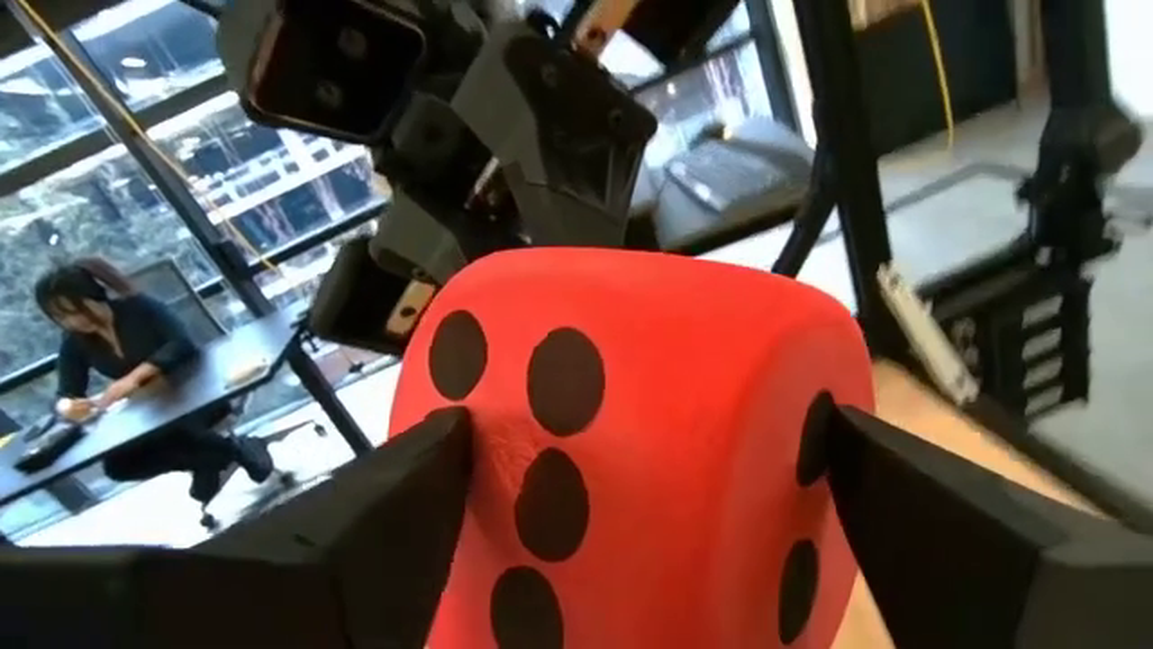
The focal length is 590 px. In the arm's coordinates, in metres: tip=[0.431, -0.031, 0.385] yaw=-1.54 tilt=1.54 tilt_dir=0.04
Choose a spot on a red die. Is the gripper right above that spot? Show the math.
Red die: pixel (631, 415)
Where the gripper would land: (635, 431)
Error right in the picture ~ 0.003 m
Error up in the picture ~ -0.018 m (measured in the arm's xy plane; from this camera angle, the point appears above the landing spot)
Picture right, in the arm's axes = (cos(yaw), sin(yaw)) = (cos(-1.54), sin(-1.54)) = (0.031, -1.000)
Picture up, in the arm's axes = (-sin(yaw), cos(yaw)) = (1.000, 0.031)
Move = error right * picture right + error up * picture up = 0.003 * (0.031, -1.000) + (-0.018) * (1.000, 0.031) = (-0.018, -0.004) m
New position = tip + move = (0.431, -0.031) + (-0.018, -0.004) = (0.413, -0.035) m
Length of the move = sqrt((-0.018)**2 + (-0.004)**2) = 0.018 m
Lined up (within 0.02 m)? 0.018 < 0.02, so yes
